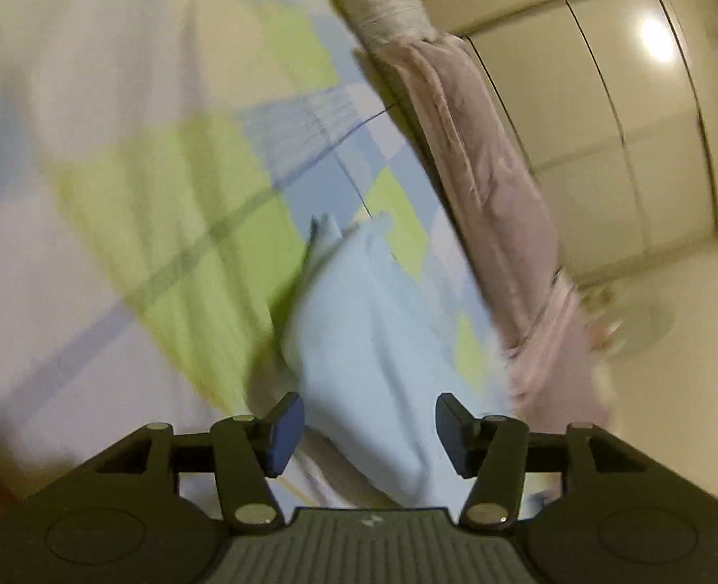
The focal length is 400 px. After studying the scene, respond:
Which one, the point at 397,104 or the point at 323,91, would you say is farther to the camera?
the point at 397,104

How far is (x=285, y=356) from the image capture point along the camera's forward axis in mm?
233

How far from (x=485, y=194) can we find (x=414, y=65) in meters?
0.307

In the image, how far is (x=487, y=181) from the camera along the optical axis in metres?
0.776

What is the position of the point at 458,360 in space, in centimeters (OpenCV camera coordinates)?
(15.6, 10.6, 59.5)

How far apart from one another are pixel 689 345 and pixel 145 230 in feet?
7.827

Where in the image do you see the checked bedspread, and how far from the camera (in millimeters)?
(131, 189), 166 millimeters

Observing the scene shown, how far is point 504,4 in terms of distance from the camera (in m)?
1.612

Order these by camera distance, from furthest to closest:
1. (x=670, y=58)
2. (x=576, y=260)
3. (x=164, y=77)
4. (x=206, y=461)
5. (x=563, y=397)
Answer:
(x=576, y=260) → (x=670, y=58) → (x=563, y=397) → (x=164, y=77) → (x=206, y=461)

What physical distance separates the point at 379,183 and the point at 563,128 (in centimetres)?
201.7

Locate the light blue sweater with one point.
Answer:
(358, 327)

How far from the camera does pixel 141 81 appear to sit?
0.182m

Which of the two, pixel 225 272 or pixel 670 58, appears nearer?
pixel 225 272

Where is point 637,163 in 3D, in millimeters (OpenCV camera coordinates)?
(1719, -829, 1906)

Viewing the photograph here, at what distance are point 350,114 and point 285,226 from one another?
290 mm

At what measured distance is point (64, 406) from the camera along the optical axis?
11.2 cm

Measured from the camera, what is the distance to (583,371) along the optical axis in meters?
1.082

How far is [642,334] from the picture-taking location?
1821mm

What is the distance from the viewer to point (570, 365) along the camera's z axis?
3.369 feet
